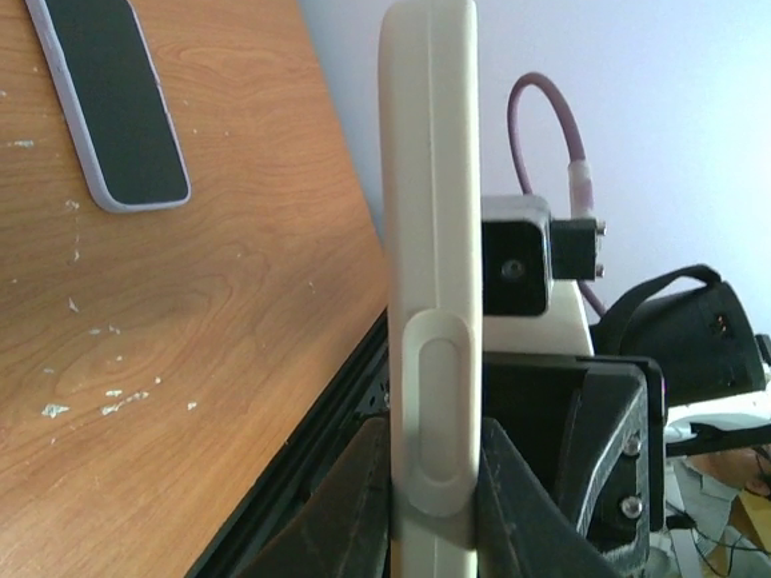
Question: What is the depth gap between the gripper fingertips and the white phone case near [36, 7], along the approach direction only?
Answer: 248 millimetres

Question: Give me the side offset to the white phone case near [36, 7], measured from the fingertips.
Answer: Left: 221 millimetres

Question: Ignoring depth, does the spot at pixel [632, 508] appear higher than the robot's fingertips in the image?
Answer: No

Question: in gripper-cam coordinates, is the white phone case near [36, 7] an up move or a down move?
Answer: Up

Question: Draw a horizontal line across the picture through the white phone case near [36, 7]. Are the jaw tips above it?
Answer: No

